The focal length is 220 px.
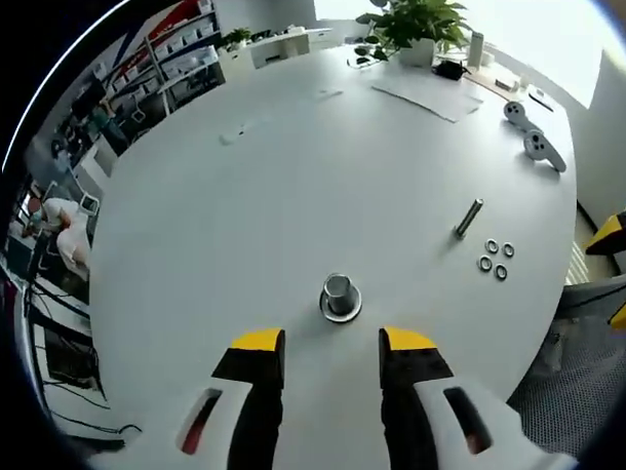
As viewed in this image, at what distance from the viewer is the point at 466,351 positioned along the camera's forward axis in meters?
0.146

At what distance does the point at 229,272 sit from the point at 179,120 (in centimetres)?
68.9

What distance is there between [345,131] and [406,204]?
181mm

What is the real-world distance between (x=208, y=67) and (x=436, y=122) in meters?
4.401

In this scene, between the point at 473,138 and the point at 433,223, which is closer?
the point at 433,223

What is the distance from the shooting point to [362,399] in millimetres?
146

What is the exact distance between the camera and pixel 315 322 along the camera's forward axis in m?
0.193

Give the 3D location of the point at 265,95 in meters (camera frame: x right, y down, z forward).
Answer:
(-0.140, -0.387, 0.509)

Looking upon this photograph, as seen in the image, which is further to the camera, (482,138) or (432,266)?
(482,138)

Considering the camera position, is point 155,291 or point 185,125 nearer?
point 155,291

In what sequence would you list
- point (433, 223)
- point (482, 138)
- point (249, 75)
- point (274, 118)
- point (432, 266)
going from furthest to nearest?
1. point (249, 75)
2. point (274, 118)
3. point (482, 138)
4. point (433, 223)
5. point (432, 266)

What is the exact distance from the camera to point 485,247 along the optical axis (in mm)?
194

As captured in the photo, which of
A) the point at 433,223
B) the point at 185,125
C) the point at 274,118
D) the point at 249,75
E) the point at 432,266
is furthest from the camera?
the point at 249,75

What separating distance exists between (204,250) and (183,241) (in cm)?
5.1

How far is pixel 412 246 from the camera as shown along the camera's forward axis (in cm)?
21.4

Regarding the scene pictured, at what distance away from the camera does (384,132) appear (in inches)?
12.83

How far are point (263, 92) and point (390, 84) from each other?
0.361m

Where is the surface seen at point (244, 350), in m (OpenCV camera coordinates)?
(-0.030, 0.050, 0.082)

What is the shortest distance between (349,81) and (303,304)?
1.884ft

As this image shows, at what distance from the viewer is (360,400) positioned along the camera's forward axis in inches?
5.76

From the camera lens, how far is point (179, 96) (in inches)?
126.16

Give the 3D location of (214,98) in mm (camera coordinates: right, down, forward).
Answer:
(-370, -498, 623)

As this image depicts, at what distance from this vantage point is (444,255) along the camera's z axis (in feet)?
0.663
